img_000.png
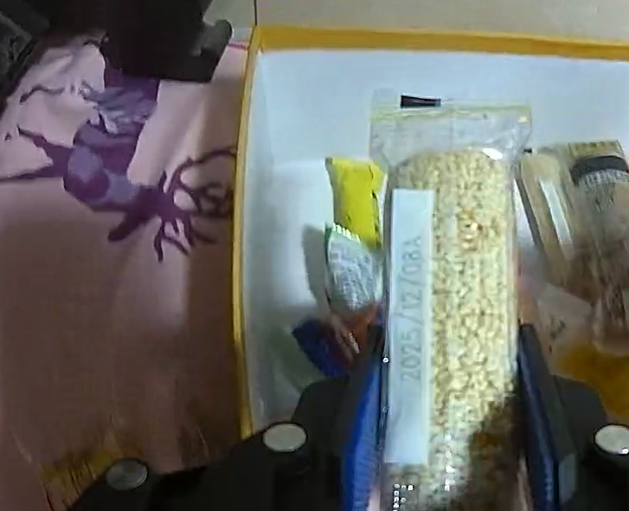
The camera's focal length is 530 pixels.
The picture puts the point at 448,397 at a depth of 9.9 centimeters.
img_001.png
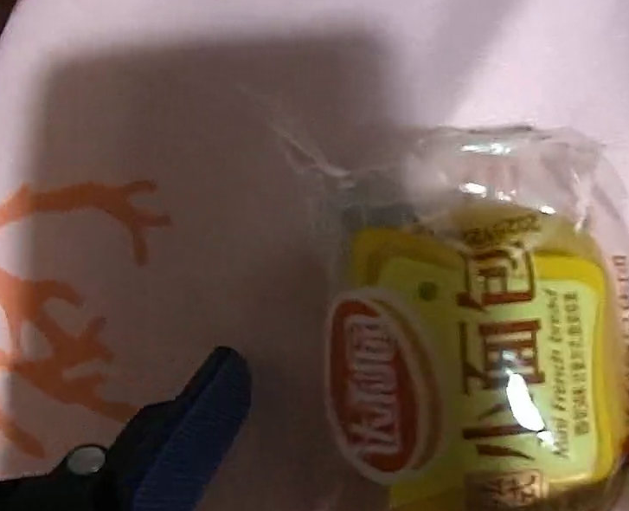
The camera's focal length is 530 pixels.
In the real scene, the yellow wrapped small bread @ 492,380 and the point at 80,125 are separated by 13.3 centimeters, point to point.
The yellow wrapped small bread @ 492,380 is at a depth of 7.3 centimeters.
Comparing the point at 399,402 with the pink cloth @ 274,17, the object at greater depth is the pink cloth @ 274,17.
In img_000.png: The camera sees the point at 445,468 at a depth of 9.5 centimeters.
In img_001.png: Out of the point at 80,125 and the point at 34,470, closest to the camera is the point at 34,470.
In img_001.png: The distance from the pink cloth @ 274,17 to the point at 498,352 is 11.8 centimeters.
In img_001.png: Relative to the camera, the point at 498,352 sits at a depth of 7.3 centimeters.
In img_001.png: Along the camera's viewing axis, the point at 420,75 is 13.1 centimeters out.
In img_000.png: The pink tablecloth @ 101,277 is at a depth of 33.3 centimeters.
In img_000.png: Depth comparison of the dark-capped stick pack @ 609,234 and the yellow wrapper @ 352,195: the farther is the yellow wrapper.
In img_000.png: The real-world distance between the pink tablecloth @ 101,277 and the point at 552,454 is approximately 31.7 centimeters.
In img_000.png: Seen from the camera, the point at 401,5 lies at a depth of 41.2 centimeters.
